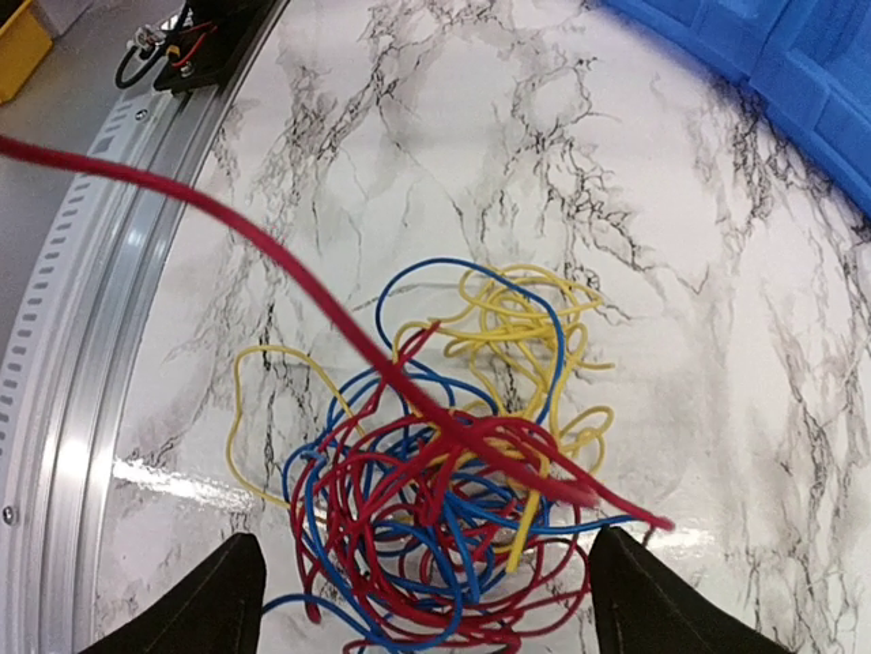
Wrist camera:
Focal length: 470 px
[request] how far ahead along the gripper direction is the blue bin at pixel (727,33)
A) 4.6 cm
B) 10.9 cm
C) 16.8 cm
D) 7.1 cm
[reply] C
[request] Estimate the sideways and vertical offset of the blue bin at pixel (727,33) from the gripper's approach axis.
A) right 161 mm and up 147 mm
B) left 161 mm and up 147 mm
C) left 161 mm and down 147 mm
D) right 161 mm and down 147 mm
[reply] A
